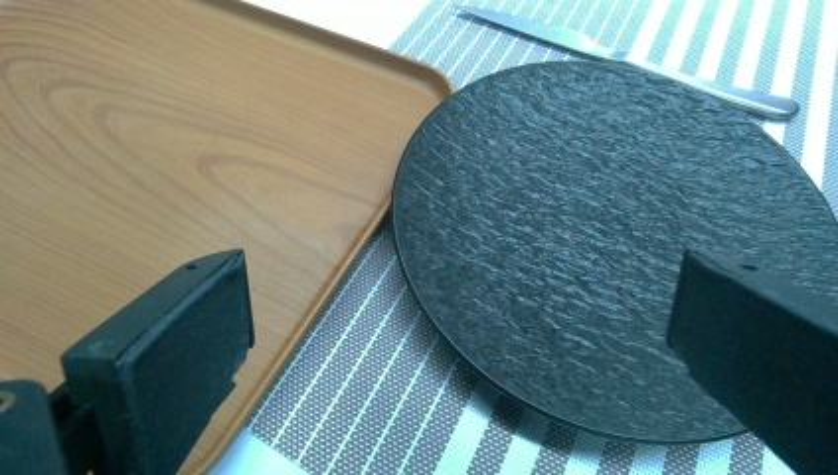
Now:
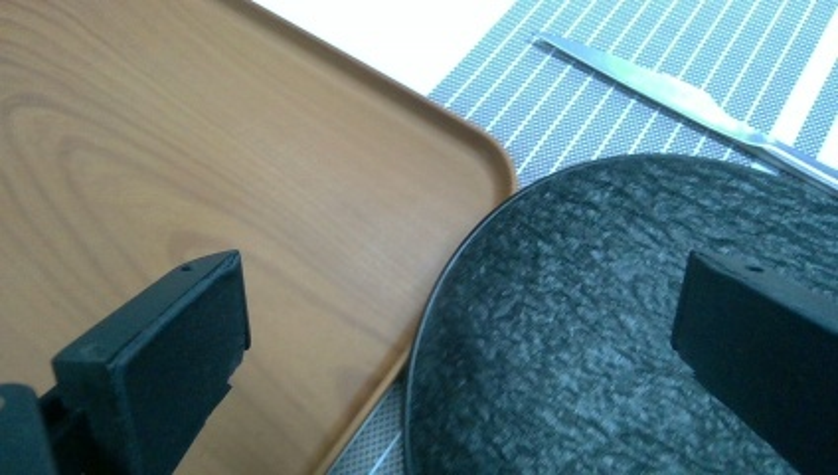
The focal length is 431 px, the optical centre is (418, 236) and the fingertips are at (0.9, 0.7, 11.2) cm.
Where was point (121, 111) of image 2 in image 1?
[143, 83]
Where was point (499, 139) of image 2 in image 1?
[439, 72]
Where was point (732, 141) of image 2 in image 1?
[602, 60]
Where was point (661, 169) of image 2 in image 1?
[551, 71]
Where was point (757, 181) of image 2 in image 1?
[618, 71]
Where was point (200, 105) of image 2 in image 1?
[207, 74]
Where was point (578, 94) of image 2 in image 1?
[494, 43]
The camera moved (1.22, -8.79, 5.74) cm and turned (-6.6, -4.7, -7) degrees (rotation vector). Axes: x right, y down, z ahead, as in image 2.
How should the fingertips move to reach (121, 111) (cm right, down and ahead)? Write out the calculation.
Same point in image 1: (143, 83)
Lens distortion: small
Without the rotation = (143, 83) rotated by (6.6, 4.7, 7) degrees = (201, 2)
Shift in y = 2 - 111 = -109 px
Pixels from centre = 2 - 236 = -234 px
Depth = (focal length × move down - pixels from centre × move ahead) / shift = (431 × (-8.79) - (-234) × 5.74) / (-109) = (-3788.49 - (-1343.16)) / (-109) = -2445.33 / (-109) = 22.4 cm
Right of the camera ≈ -15.6 cm
Down from the camera ≈ -6.6 cm
Offset = (right, down, depth) - fingertips = (-15.6, -6.6, 22.4) - (0.9, 0.7, 11.2) = (-16.5, -7.3, 11.2) cm
If I closed now, would that point be between the fingertips? no
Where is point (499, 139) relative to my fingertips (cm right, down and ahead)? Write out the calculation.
Same point in image 1: (439, 72)
Lens distortion: small
Without the rotation = (439, 72) rotated by (6.6, 4.7, 7) degrees = (501, 17)
Shift in y = 17 - 139 = -122 px
Pixels from centre = 17 - 236 = -219 px
Depth = (focal length × move down - pixels from centre × move ahead) / shift = (431 × (-8.79) - (-219) × 5.74) / (-122) = (-3788.49 - (-1257.06)) / (-122) = -2531.43 / (-122) = 20.7 cm
Right of the camera = (x - centre x) × depth / focal length = (499 - 418) × 20.7 / 431 = 3.9 cm
Down from the camera = (y - centre y) × depth / focal length = (139 - 236) × 20.7 / 431 = -4.7 cm
Offset = (right, down, depth) - fingertips = (3.9, -4.7, 20.7) - (0.9, 0.7, 11.2) = (3.0, -5.4, 9.5) cm
If I closed now, would that point be between the fingertips? no
